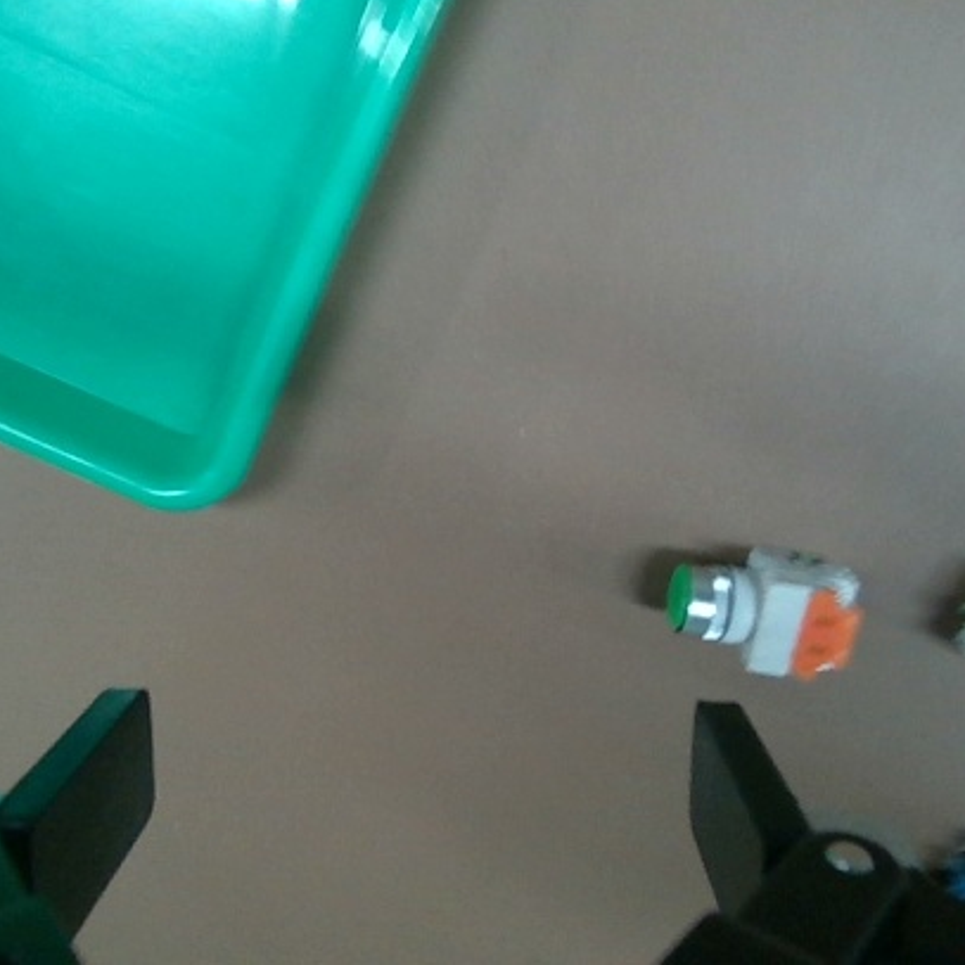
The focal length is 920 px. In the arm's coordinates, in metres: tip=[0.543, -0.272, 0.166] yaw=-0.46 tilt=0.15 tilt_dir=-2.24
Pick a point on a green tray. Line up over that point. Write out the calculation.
Green tray: pixel (60, 86)
Where the gripper would land: (468, 460)
Gap right in the picture ≈ -0.131 m
Gap up in the picture ≈ 0.135 m
Picture right, in the arm's axes = (cos(yaw), sin(yaw)) = (cos(-0.46), sin(-0.46)) = (0.896, -0.444)
Picture up, in the arm's axes = (-sin(yaw), cos(yaw)) = (0.444, 0.896)
Move = gap right × picture right + gap up × picture up = -0.131 × (0.896, -0.444) + 0.135 × (0.444, 0.896) = (-0.057, 0.179) m
Goal = tip + move = (0.543, -0.272) + (-0.057, 0.179) = (0.486, -0.093) m
Distance to move = √((-0.057)² + 0.179²) = 0.188 m
Already lined up (within 0.02 m)? 0.188 ≥ 0.02, so no
